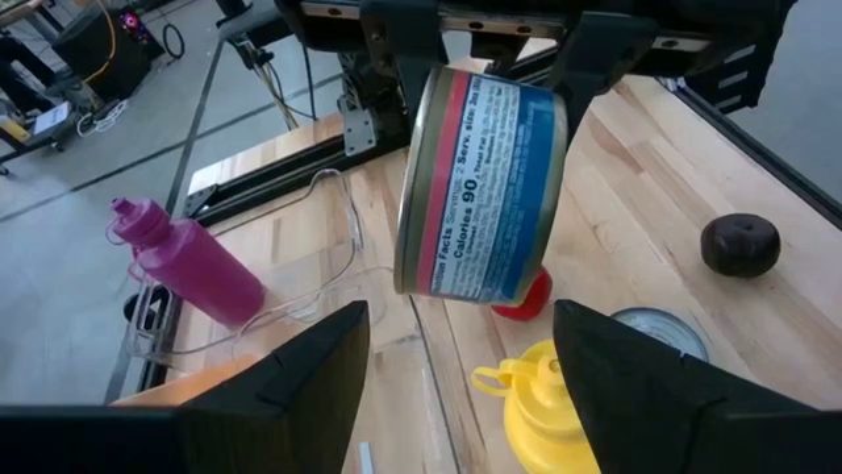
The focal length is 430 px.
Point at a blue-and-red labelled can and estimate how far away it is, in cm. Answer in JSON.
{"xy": [490, 133], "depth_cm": 12.5}
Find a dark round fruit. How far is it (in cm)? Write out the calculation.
Position in the image: (741, 237)
Endpoints: (740, 213), (740, 277)
Size in pixels = 277 − 213 = 64 px
Real size ≈ 5.4 cm
Depth = focal length × real size / size in pixels = 430 × 5.4 / 64 = 36.3 cm
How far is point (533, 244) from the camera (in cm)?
12.9
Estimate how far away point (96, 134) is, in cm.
355.2
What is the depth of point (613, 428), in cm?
8.0
